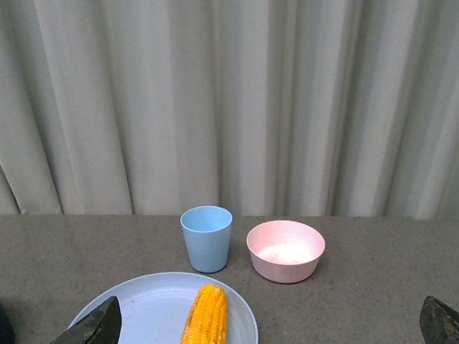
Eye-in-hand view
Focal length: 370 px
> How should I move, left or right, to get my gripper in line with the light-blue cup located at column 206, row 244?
Left.
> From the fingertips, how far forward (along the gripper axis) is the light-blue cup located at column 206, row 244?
About 36.5 cm.
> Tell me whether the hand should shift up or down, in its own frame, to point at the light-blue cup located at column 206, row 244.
Down.
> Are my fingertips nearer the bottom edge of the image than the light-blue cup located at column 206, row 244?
Yes.
